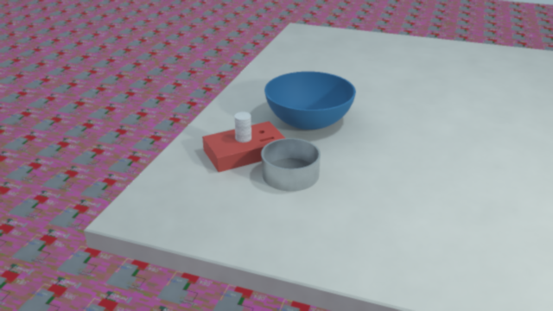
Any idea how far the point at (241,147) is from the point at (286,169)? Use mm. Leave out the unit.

93

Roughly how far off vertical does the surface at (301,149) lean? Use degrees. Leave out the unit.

1

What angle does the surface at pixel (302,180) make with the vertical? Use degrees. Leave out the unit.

1

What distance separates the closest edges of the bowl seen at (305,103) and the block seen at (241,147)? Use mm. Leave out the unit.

15

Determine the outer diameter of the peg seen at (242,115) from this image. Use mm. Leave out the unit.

22

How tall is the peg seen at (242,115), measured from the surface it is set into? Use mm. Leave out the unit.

36

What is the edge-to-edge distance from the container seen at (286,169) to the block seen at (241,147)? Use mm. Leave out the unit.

8

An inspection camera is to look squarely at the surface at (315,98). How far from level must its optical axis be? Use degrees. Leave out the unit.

45

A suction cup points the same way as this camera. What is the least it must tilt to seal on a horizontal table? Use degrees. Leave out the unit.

57

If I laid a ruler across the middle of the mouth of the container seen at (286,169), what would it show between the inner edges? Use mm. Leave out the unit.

72

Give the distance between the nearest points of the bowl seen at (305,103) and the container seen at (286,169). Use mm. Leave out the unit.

49

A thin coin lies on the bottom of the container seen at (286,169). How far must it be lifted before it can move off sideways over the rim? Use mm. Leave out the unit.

31

